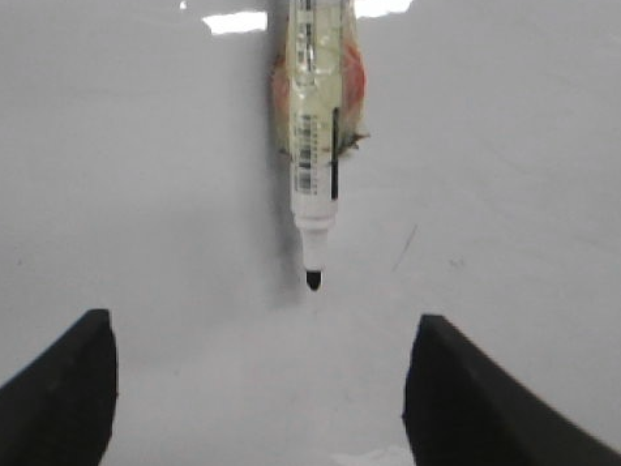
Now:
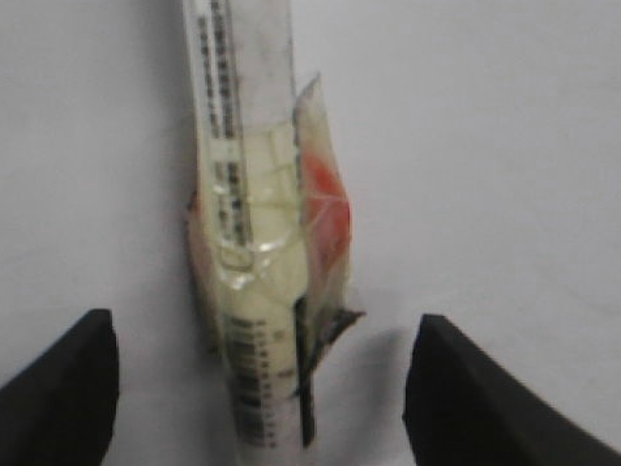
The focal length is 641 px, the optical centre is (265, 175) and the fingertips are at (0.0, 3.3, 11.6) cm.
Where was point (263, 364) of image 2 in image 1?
[314, 142]
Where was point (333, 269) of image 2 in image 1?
[353, 107]
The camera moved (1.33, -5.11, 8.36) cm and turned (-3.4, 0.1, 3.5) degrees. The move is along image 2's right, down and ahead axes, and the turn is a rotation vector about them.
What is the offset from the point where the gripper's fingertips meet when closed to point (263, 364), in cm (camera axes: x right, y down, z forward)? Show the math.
Match in image 1: (314, 142)
Lens distortion: small
Corrected for the turn = (314, 142) rotated by (3.4, -0.1, -3.5) degrees = (310, 101)
Disparity in y = 101 − 364 = -263 px
Pixels from centre = 101 − 175 = -74 px
Depth = (focal length × move down − pixels from centre × move ahead) ÷ disparity = (641 × (-5.11) − (-74) × 8.36) ÷ (-263) = (-3275.51 − (-618.64)) ÷ (-263) = -2656.87 ÷ (-263) = 10.1 cm
Right of the camera = (x − centre x) × depth ÷ focal length = (263 − 265) × 10.1 ÷ 641 = 0.0 cm
Down from the camera = (y − centre y) × depth ÷ focal length = (364 − 175) × 10.1 ÷ 641 = 3.0 cm
From the fingertips = (right, down, depth) − fingertips = (0.0, 3.0, 10.1) − (0.0, 3.3, 11.6) = (0.0, -0.3, -1.5) cm
Between the fingers? yes
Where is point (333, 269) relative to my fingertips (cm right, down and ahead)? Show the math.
Match in image 1: (353, 107)
Lens distortion: small
Corrected for the turn = (353, 107) rotated by (3.4, -0.1, -3.5) degrees = (347, 63)
Disparity in y = 63 − 269 = -206 px
Pixels from centre = 63 − 175 = -112 px
Depth = (focal length × move down − pixels from centre × move ahead) ÷ disparity = (641 × (-5.11) − (-112) × 8.36) ÷ (-206) = (-3275.51 − (-936.32)) ÷ (-206) = -2339.19 ÷ (-206) = 11.4 cm
Right of the camera = (x − centre x) × depth ÷ focal length = (333 − 265) × 11.4 ÷ 641 = 1.2 cm
Down from the camera = (y − centre y) × depth ÷ focal length = (269 − 175) × 11.4 ÷ 641 = 1.7 cm
From the fingertips = (right, down, depth) − fingertips = (1.2, 1.7, 11.4) − (0.0, 3.3, 11.6) = (1.2, -1.6, -0.2) cm
Between the fingers? maybe
